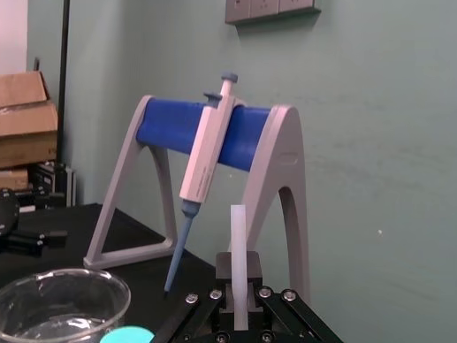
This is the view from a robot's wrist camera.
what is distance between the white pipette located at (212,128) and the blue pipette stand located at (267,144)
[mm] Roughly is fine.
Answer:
69 millimetres or so.
